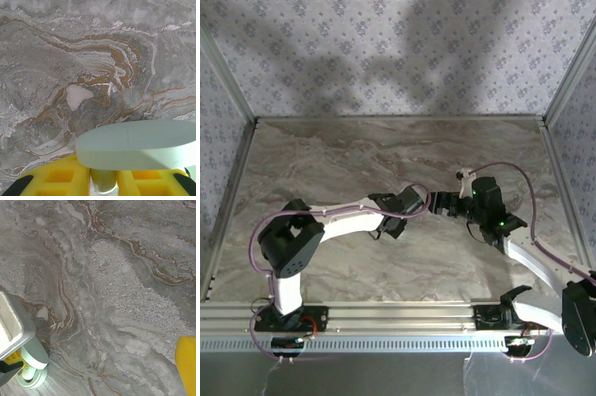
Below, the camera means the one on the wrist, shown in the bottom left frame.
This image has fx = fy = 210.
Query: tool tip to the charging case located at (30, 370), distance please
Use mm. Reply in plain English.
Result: The distance from the fingertips to the charging case located at (30, 370) is 175 millimetres.
